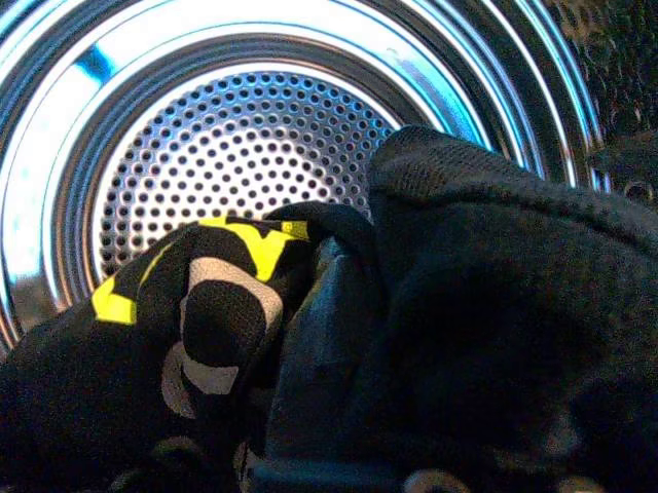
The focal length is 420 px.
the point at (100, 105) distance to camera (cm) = 33
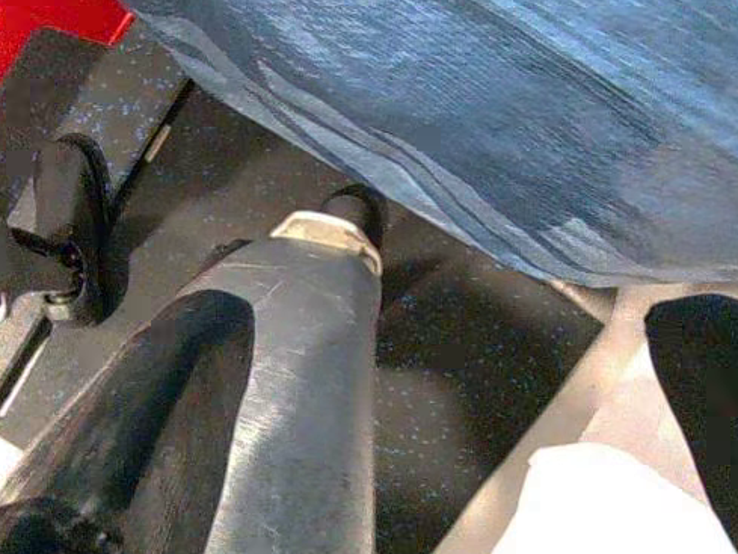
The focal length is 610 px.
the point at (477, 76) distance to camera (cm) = 14
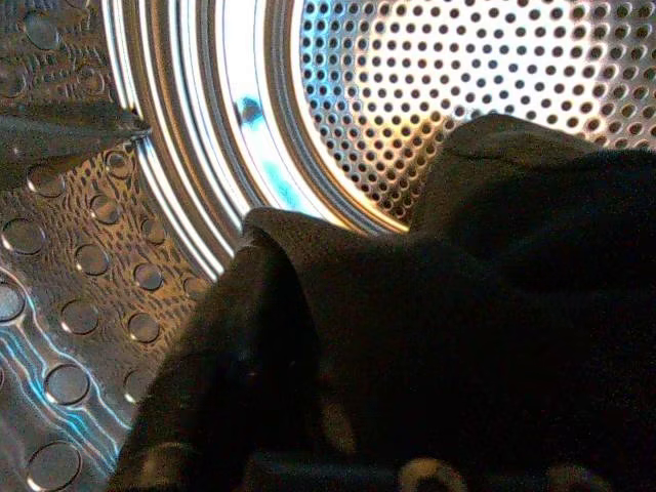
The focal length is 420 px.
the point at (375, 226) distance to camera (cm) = 41
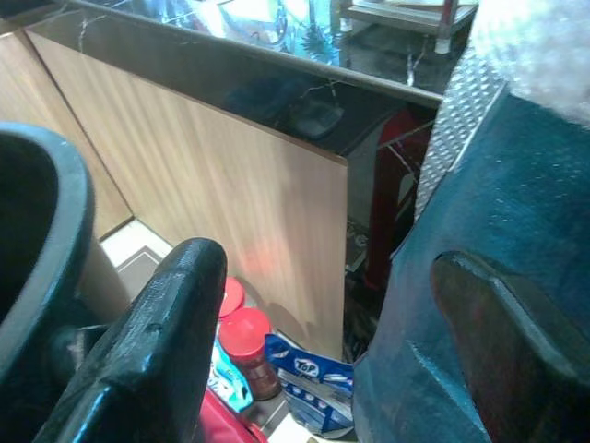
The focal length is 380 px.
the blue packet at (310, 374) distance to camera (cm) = 73
